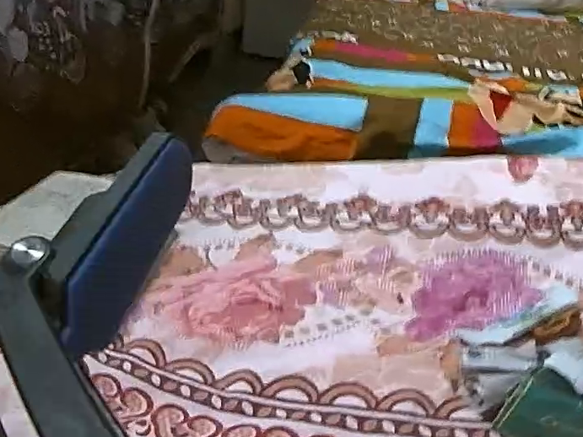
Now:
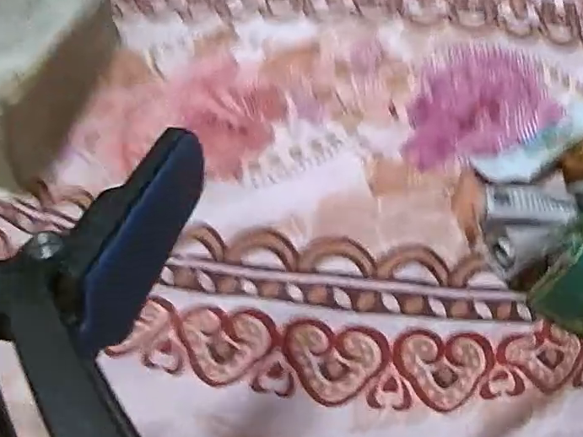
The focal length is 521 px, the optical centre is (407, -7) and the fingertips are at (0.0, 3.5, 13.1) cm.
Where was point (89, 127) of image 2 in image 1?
[155, 298]
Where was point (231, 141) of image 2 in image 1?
[271, 315]
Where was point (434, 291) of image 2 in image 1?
[423, 420]
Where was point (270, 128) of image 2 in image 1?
[301, 309]
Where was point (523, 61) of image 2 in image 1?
[510, 258]
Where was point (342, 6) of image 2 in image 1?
[361, 218]
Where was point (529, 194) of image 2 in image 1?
[499, 352]
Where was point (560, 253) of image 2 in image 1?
[515, 388]
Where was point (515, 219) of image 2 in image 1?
[485, 368]
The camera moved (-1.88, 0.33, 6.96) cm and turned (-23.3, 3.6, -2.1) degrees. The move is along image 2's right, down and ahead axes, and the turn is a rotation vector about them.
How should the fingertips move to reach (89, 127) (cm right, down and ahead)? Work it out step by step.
Same point in image 1: (155, 298)
Lens distortion: too large to triangulate
Depth by eye ~ 18.4 cm
Right of the camera ~ -13.4 cm
Down from the camera ~ 5.7 cm
Offset = (right, down, depth) - fingertips = (-13.4, 5.7, 18.4) - (0.0, 3.5, 13.1) = (-13.4, 2.2, 5.3) cm
Would the fingertips close on that exact spot? no
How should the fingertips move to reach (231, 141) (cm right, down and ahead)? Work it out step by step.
Same point in image 1: (271, 315)
Lens distortion: too large to triangulate
Depth by eye ~ 19.1 cm
Right of the camera ~ -6.9 cm
Down from the camera ~ 5.8 cm
Offset = (right, down, depth) - fingertips = (-6.9, 5.8, 19.1) - (0.0, 3.5, 13.1) = (-6.9, 2.3, 6.0) cm
Would the fingertips close on that exact spot? no
